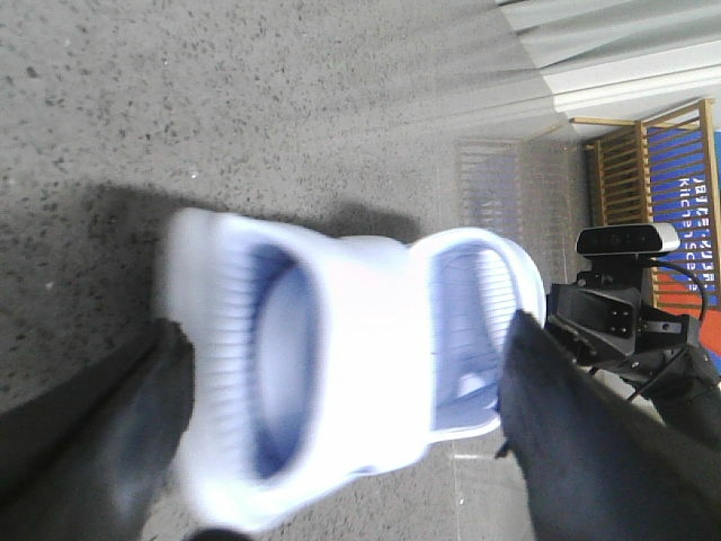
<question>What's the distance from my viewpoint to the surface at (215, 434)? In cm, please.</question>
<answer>16.6 centimeters.</answer>
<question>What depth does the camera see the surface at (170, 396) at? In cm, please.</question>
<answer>9.7 centimeters.</answer>
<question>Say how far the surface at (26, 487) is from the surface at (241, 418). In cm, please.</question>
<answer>11.9 centimeters.</answer>
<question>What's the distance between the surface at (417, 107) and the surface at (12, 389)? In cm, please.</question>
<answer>34.7 centimeters.</answer>
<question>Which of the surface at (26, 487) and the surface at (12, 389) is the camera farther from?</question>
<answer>The surface at (12, 389).</answer>
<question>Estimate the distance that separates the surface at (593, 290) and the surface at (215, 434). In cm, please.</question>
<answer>30.3 centimeters.</answer>
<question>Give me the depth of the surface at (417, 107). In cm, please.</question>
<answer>43.1 centimeters.</answer>
